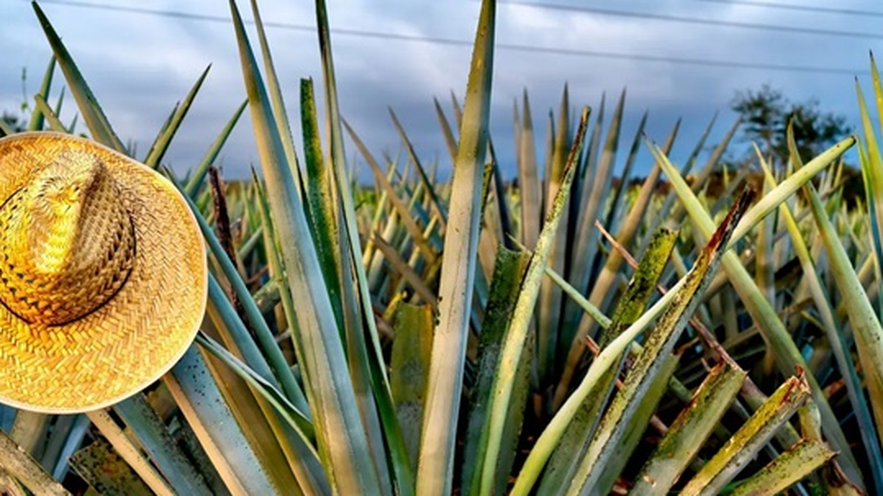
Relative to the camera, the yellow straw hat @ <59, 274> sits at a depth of 6 feet.
